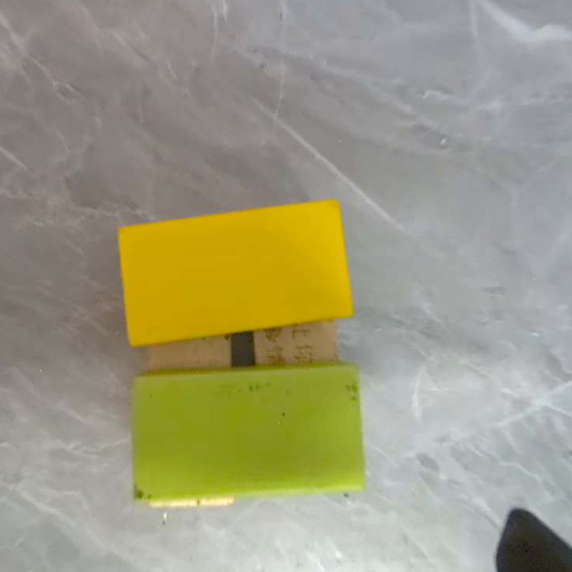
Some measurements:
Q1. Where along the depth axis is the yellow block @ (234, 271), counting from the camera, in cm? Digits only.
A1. 14.3

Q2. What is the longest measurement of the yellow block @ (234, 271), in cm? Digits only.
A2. 6.1

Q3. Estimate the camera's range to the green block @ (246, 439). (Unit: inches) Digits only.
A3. 5.5

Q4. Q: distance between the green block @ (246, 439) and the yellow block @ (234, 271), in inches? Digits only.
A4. 1.6

